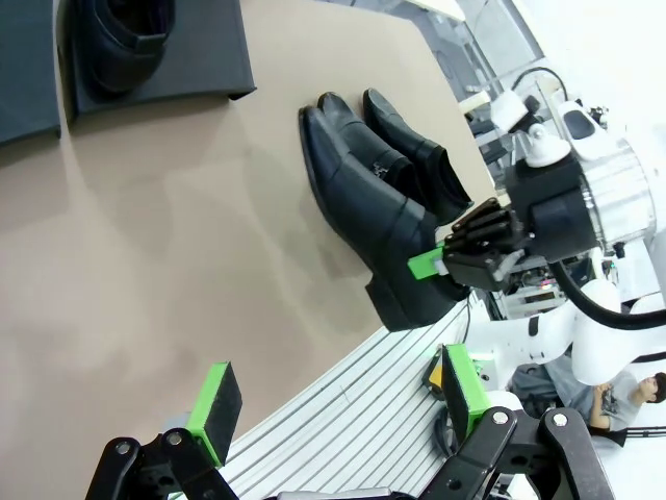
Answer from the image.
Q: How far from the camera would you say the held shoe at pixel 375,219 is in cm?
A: 37.8 cm
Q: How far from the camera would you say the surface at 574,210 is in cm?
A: 25.4 cm
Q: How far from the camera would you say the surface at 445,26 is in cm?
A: 333.5 cm
